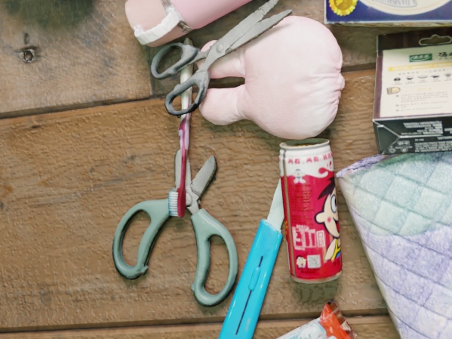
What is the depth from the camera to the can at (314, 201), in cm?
68.0
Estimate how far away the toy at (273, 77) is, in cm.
68.8
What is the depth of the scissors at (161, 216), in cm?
73.9
